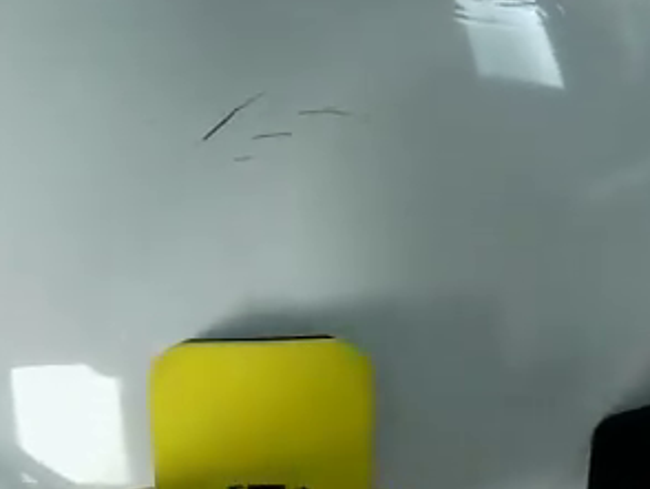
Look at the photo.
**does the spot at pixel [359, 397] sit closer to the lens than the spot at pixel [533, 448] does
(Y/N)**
Y.

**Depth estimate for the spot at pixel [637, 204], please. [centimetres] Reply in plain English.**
By my estimate, the spot at pixel [637, 204] is 15.1 cm from the camera.

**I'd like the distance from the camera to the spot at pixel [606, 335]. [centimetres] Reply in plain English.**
The spot at pixel [606, 335] appears at a camera distance of 14.1 cm.

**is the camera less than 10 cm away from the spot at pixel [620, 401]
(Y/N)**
N.

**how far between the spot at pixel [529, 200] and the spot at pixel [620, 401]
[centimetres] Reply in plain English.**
The straight-line distance between the spot at pixel [529, 200] and the spot at pixel [620, 401] is 8.0 cm.

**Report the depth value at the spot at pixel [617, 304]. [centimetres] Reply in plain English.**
The distance between the camera and the spot at pixel [617, 304] comes out to 14.3 cm.

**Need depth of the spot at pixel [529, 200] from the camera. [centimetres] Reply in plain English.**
The camera sees the spot at pixel [529, 200] at a depth of 14.4 cm.

